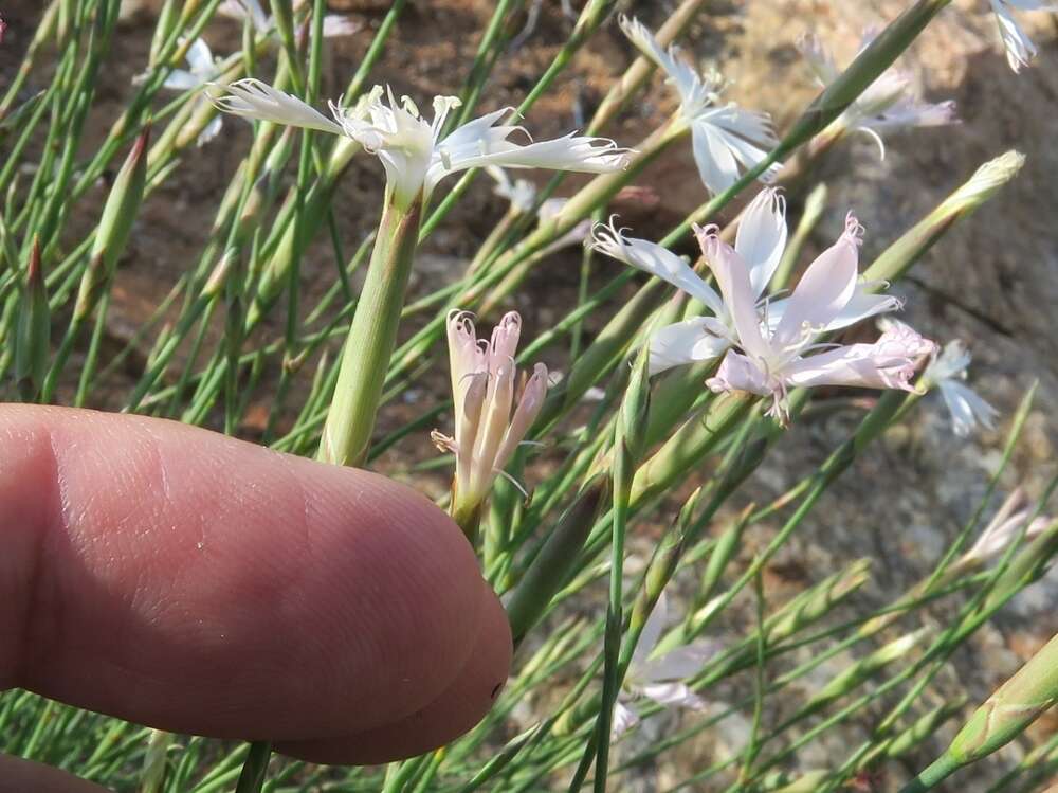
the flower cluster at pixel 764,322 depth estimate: 4.6 inches.
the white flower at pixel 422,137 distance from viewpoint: 4.1 inches.
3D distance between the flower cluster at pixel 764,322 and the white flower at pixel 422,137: 1.1 inches.
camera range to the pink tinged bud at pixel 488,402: 4.1 inches.
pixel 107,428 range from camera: 4.0 inches.
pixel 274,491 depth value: 4.1 inches.
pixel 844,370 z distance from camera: 4.2 inches.
